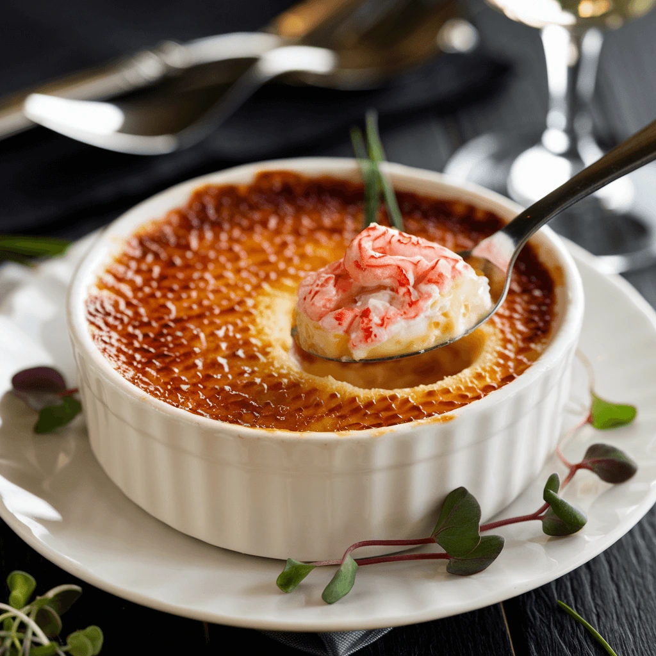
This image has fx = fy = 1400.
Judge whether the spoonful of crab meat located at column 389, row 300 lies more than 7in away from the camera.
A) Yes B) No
A)
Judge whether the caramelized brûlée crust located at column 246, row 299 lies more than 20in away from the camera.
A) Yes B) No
B)
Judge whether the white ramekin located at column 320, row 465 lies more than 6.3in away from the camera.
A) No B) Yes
B)
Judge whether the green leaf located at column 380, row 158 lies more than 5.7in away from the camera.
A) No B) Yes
B)
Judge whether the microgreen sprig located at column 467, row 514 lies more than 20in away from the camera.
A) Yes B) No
B)
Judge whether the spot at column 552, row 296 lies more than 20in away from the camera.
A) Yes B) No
B)
